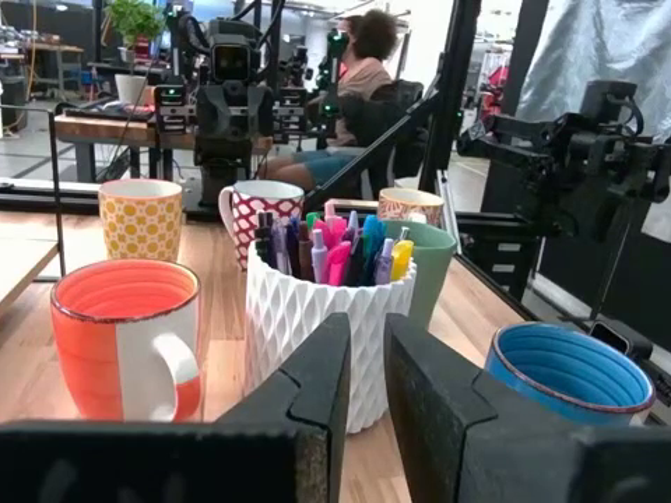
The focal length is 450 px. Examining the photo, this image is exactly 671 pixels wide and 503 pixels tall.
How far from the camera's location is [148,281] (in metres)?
0.319

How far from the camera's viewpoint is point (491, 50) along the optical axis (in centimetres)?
316.1

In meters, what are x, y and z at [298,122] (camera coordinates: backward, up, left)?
(-0.580, 0.165, 0.048)

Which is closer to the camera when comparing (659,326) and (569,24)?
(659,326)

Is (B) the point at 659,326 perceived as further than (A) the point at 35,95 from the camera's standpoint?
No

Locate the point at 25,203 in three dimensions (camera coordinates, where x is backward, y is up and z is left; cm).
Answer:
(-67.4, 7.3, 46.9)

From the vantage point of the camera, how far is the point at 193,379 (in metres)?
0.251

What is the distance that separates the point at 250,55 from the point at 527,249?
0.573 metres

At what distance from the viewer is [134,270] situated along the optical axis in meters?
0.317

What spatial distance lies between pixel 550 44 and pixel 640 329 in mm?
1337

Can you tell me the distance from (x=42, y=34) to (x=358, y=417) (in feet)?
15.529

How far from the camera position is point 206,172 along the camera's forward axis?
2.326ft

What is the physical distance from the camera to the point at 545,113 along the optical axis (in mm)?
2110

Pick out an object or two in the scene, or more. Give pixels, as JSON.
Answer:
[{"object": "seated person", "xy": [355, 84]}]

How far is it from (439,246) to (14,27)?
15.518 feet

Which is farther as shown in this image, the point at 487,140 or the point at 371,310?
the point at 487,140

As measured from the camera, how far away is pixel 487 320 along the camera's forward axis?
524 mm

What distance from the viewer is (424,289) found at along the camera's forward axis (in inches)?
18.18
